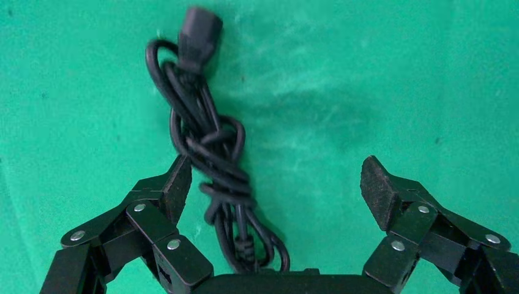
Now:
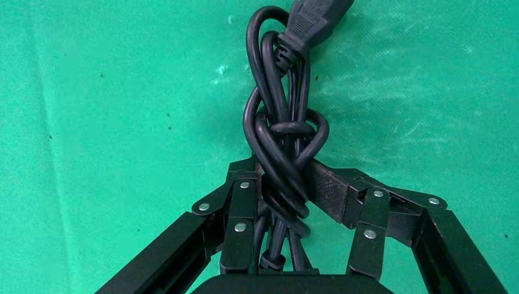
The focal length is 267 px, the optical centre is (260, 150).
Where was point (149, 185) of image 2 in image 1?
[105, 193]
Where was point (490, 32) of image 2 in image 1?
[378, 28]
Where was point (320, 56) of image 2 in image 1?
[242, 59]
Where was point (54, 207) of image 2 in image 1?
[12, 226]
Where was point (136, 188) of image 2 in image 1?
[93, 197]
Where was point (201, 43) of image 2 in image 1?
[135, 57]
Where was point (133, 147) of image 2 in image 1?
[84, 159]
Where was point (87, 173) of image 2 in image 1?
[43, 189]
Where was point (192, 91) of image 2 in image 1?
[133, 101]
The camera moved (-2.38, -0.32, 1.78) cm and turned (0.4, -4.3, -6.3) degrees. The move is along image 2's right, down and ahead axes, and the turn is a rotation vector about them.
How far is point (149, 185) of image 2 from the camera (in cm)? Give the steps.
Same point in image 1: (105, 193)
Lens distortion: small
With the camera's turn undone = (105, 193) rotated by (-0.4, 4.3, 6.3) degrees = (127, 178)
Disparity in x = 127 - 149 = -22 px
Pixels from centre = 127 - 260 = -133 px
Depth = (focal length × move right - pixels from centre × move ahead) / disparity = (267 × (-2.38) - (-133) × 1.78) / (-22) = (-635.46 - (-236.74)) / (-22) = -398.72 / (-22) = 18.1 cm
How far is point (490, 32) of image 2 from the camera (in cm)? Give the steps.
Same point in image 1: (378, 28)
Lens distortion: small
With the camera's turn undone = (378, 28) rotated by (-0.4, 4.3, 6.3) degrees = (416, 41)
Disparity in x = 416 - 490 = -74 px
Pixels from centre = 416 - 260 = 156 px
Depth = (focal length × move right - pixels from centre × move ahead) / disparity = (267 × (-2.38) - 156 × 1.78) / (-74) = (-635.46 - 277.68) / (-74) = -913.14 / (-74) = 12.3 cm
